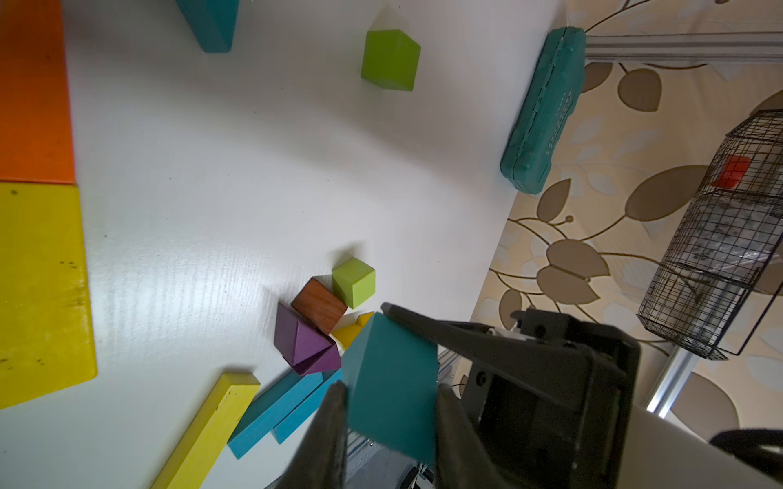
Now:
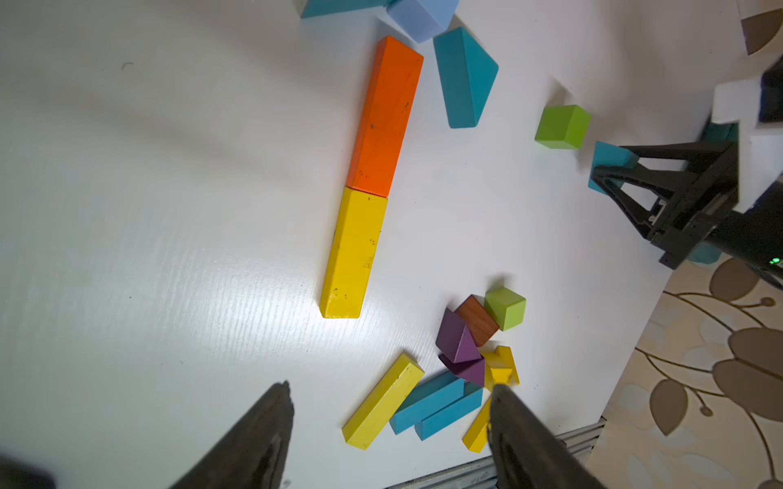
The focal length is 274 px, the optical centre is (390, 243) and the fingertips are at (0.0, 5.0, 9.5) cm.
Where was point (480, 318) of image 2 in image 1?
[325, 303]
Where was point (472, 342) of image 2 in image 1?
[314, 335]
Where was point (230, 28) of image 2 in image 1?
out of view
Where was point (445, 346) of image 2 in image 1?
[284, 346]
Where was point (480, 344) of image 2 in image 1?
[327, 330]
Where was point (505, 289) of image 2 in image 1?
[355, 261]
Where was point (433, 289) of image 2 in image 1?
[250, 288]
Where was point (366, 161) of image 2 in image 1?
out of view
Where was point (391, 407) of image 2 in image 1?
[218, 439]
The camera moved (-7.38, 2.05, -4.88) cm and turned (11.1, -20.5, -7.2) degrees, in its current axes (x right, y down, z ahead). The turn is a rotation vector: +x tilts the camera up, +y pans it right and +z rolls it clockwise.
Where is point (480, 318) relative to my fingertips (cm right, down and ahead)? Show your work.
Match in image 1: (325, 303)
Lens distortion: small
Corrected for the turn = (325, 303) rotated by (-11.1, 20.5, 7.2) degrees = (413, 357)
Disparity in x = 413 - 480 = -67 px
Pixels from centre = 413 - 390 = 23 px
Depth = (focal length × move right - pixels from centre × move ahead) / disparity = (274 × (-7.38) - 23 × (-4.88)) / (-67) = (-2022.12 - (-112.24)) / (-67) = -1909.88 / (-67) = 28.5 cm
Right of the camera ≈ 9.4 cm
Down from the camera ≈ 7.3 cm
From the fingertips = (right, down, depth) - fingertips = (9.4, 7.3, 28.5) - (0.0, 5.0, 9.5) = (9.4, 2.3, 19.0) cm
Would closing now pinch that exact spot? no
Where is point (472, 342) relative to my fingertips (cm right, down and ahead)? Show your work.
Match in image 1: (314, 335)
Lens distortion: small
Corrected for the turn = (314, 335) rotated by (-11.1, 20.5, 7.2) degrees = (397, 389)
Disparity in x = 397 - 472 = -75 px
Pixels from centre = 397 - 390 = 7 px
Depth = (focal length × move right - pixels from centre × move ahead) / disparity = (274 × (-7.38) - 7 × (-4.88)) / (-75) = (-2022.12 - (-34.16)) / (-75) = -1987.96 / (-75) = 26.5 cm
Right of the camera ≈ 7.9 cm
Down from the camera ≈ 9.0 cm
From the fingertips = (right, down, depth) - fingertips = (7.9, 9.0, 26.5) - (0.0, 5.0, 9.5) = (7.9, 4.0, 17.0) cm
Would closing now pinch that exact spot? no
